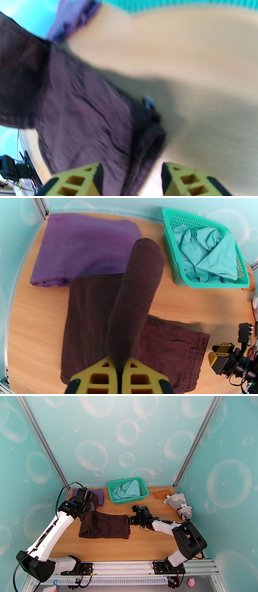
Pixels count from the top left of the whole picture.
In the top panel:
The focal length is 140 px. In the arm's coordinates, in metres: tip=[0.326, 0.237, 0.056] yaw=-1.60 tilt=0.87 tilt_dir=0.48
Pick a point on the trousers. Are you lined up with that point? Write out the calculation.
Trousers: at (80, 123)
Going straight down, the gripper lands at: (158, 158)
Offset right in the picture ≈ -0.108 m
Offset up in the picture ≈ 0.042 m
Picture right, in the arm's axes = (cos(yaw), sin(yaw)) = (cos(-1.60), sin(-1.60)) = (-0.029, -1.000)
Picture up, in the arm's axes = (-sin(yaw), cos(yaw)) = (1.000, -0.029)
Move = offset right × picture right + offset up × picture up = -0.108 × (-0.029, -1.000) + 0.042 × (1.000, -0.029) = (0.045, 0.107) m
Target = tip + move = (0.326, 0.237) + (0.045, 0.107) = (0.371, 0.344) m
Distance to move = √(0.045² + 0.107²) = 0.116 m
Lined up (within 0.02 m)? 0.116 ≥ 0.02, so no
